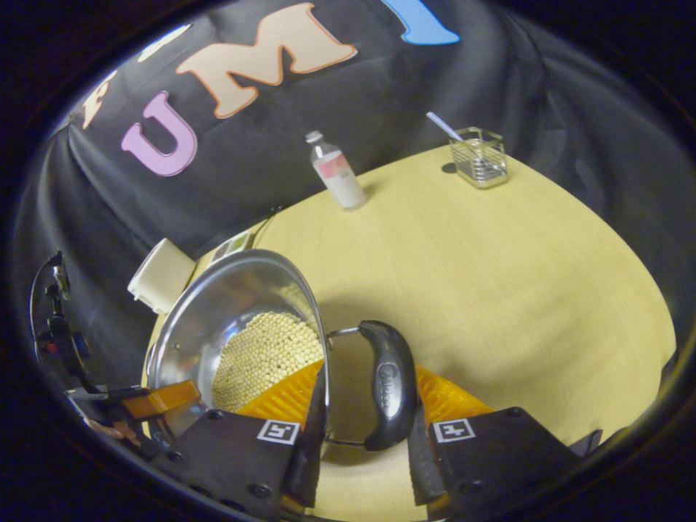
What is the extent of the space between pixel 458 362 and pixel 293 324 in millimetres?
171

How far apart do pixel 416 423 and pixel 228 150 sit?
70.2 centimetres

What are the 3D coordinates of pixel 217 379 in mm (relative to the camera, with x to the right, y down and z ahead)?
(-168, 167, 225)

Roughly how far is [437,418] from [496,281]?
8.33 inches

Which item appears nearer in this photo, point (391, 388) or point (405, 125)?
point (391, 388)

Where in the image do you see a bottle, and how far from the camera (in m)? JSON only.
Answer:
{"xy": [334, 171], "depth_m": 0.421}

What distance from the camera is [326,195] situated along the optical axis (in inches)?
23.74

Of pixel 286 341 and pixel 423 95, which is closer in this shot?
pixel 286 341

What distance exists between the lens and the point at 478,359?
18.0 cm

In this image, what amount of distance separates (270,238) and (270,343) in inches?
16.00

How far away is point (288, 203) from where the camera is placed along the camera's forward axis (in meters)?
0.661

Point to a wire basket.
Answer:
[479,157]

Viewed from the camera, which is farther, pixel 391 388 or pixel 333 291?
pixel 333 291

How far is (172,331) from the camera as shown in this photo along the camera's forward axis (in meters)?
0.240

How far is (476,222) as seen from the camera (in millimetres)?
301

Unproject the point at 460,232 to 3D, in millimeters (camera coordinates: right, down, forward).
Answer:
(161, -48, 304)

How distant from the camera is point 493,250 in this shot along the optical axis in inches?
10.10

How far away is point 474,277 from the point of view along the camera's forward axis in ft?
0.809

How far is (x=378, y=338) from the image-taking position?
11.7 cm
